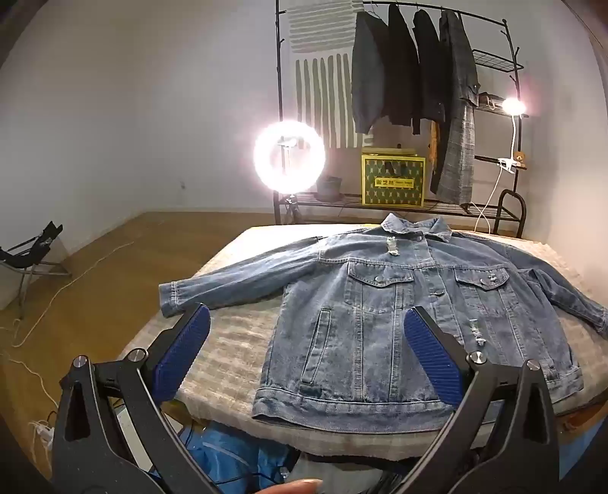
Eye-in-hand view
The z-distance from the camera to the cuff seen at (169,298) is 46 cm.
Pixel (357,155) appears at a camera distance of 125 cm.
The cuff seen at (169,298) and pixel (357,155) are 117 cm apart.
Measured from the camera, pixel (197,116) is 172 cm away.
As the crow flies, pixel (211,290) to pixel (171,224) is 197 cm.
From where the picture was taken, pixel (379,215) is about 151 cm away.
